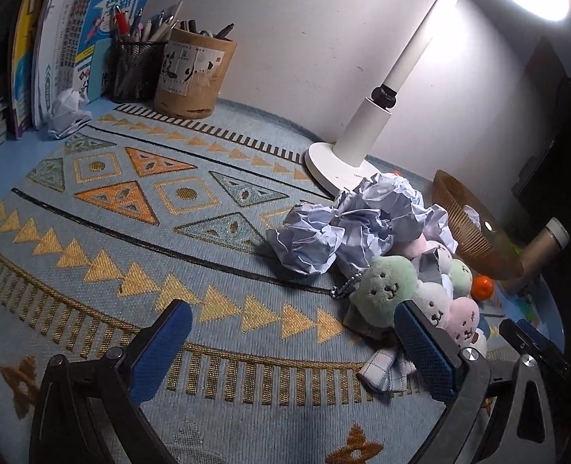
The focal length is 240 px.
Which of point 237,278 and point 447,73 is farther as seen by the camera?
point 447,73

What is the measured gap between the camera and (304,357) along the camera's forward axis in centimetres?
14.3

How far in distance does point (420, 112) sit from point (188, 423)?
0.51 m

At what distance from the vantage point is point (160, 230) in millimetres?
164

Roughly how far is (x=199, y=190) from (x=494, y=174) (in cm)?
63.2

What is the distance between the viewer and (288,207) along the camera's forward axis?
0.24 m

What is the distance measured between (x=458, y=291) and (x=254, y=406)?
0.21m

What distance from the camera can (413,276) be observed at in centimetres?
15.7

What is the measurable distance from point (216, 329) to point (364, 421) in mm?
117

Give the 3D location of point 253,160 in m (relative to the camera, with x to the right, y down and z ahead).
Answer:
(-0.039, -0.086, 0.282)

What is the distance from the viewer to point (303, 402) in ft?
0.40

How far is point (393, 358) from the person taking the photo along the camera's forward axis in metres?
0.15

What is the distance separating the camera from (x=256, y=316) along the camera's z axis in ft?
0.50

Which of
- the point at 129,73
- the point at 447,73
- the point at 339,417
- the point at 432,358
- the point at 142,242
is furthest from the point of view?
the point at 447,73

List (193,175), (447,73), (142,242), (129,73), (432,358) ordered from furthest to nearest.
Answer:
(447,73) > (129,73) > (193,175) > (142,242) > (432,358)

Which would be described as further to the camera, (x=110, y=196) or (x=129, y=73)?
(x=129, y=73)

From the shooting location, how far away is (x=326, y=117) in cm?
37.8

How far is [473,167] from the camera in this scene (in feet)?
1.37

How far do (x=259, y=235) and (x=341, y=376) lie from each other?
5.03 inches

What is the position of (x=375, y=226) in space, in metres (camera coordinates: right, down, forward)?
(0.076, -0.005, 0.197)

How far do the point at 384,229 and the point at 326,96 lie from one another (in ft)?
0.89

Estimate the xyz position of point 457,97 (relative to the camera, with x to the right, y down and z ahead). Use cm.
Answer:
(32.0, -25.3, 31.7)

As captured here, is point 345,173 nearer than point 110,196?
No
